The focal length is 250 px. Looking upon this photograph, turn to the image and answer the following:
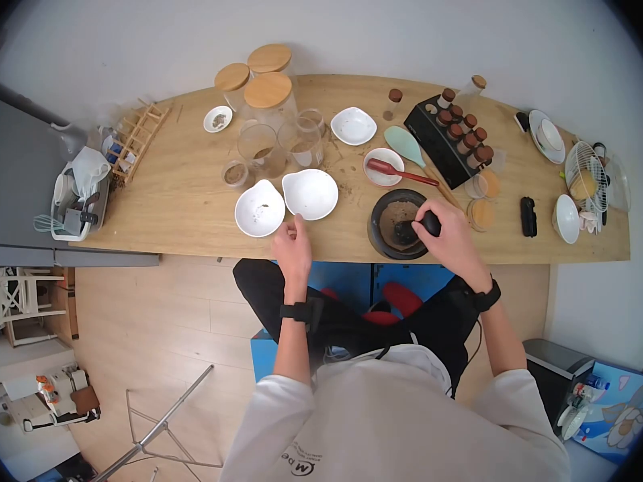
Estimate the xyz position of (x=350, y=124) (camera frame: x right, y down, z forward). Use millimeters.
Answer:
(72, -284, 550)

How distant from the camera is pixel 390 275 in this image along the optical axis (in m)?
1.03

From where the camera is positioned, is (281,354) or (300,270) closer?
(281,354)

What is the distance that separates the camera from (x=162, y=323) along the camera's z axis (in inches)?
51.25

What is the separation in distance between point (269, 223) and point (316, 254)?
0.417 ft

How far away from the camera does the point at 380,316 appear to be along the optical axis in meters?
0.65

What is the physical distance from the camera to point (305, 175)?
51.2cm

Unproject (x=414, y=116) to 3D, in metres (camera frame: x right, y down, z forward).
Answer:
(0.223, -0.295, 0.503)

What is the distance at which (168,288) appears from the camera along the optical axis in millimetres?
1301

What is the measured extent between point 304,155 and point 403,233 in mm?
248

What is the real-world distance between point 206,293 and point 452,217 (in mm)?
1311

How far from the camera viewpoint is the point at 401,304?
0.80 meters

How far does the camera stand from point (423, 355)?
47.8cm

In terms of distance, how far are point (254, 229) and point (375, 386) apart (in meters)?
0.41

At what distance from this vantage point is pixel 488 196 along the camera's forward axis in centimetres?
50.6

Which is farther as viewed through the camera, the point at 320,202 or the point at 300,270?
the point at 320,202

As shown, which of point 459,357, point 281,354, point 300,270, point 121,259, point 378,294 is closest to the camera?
point 281,354

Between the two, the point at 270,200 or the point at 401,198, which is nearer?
the point at 401,198

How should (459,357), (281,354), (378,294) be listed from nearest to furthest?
(281,354) < (459,357) < (378,294)

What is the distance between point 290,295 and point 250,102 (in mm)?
377

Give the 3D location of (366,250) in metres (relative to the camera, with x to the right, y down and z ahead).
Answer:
(0.099, 0.020, 0.542)

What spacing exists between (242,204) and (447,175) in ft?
1.59

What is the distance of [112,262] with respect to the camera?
120.6 centimetres
